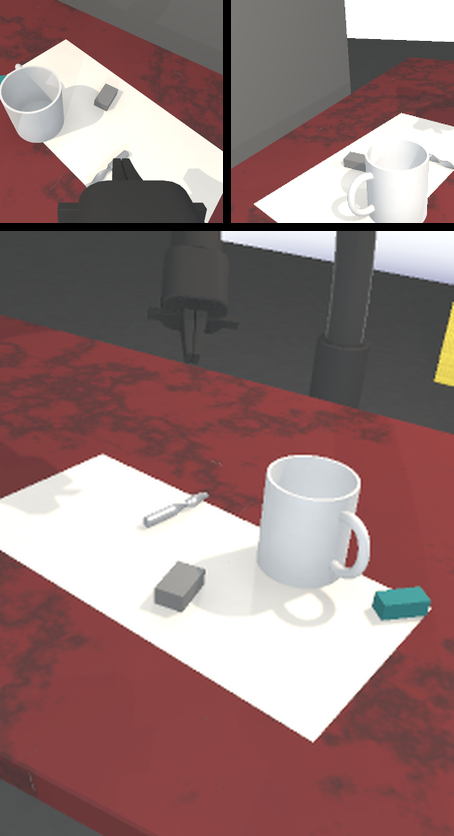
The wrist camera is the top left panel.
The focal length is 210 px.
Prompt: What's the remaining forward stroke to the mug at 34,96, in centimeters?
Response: ~20.3 centimeters

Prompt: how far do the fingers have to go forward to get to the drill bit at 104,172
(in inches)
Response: ~4.4 inches

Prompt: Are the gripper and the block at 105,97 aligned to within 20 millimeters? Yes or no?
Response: yes

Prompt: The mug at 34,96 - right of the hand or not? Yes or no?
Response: no

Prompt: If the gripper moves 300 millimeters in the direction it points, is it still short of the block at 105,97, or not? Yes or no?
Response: no

